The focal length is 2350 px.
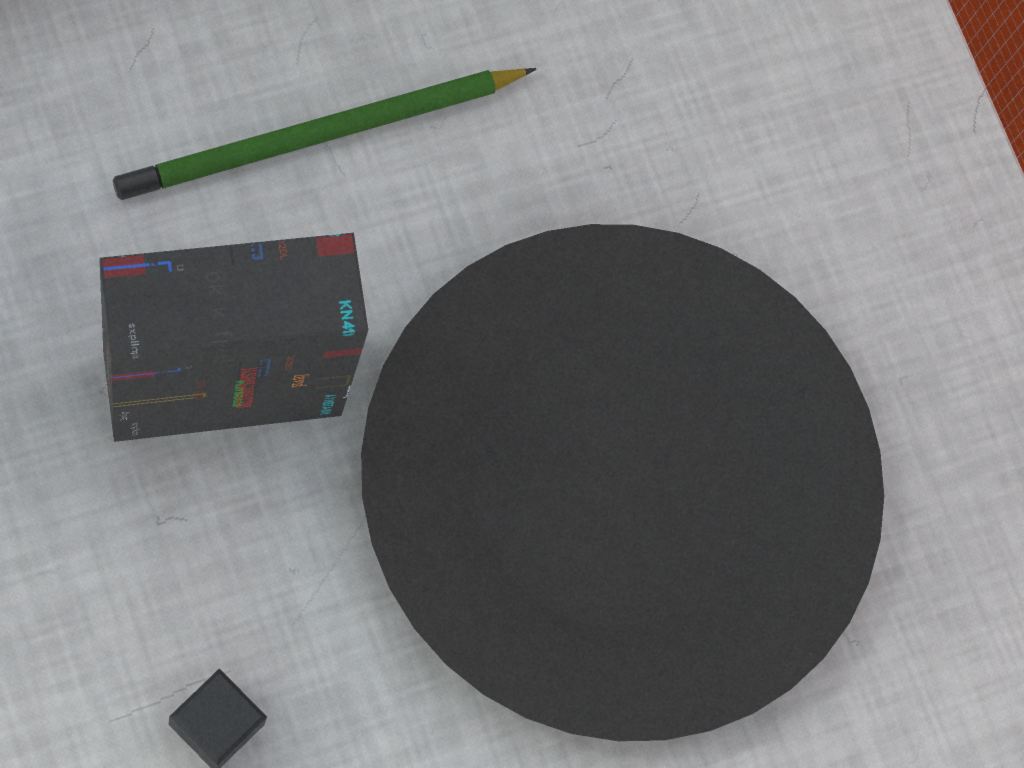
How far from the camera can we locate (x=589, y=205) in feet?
2.59

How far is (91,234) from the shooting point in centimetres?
75.9

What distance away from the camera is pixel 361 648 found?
73.5cm

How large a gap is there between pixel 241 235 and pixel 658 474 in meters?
0.16

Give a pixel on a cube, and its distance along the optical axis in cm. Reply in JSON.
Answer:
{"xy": [217, 720], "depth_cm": 70.1}

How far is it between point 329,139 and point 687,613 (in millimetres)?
195

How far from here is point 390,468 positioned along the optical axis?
2.423ft

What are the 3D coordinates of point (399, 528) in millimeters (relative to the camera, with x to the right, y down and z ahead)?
(-35, 45, 734)

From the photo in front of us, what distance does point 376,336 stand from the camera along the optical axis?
76.4 centimetres

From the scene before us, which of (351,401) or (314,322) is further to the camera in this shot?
(351,401)

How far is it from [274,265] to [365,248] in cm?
10.7

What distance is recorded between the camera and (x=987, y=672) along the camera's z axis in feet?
2.51

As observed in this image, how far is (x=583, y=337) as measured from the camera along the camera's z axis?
0.77 m

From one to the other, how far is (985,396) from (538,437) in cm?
15.5

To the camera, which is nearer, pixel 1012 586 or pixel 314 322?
pixel 314 322

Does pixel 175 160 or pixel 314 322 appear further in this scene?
pixel 175 160

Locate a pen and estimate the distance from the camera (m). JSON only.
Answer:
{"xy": [312, 132], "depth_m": 0.772}

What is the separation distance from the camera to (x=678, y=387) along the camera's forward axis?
30.36 inches

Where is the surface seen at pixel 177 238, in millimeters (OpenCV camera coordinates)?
(-109, -47, 763)
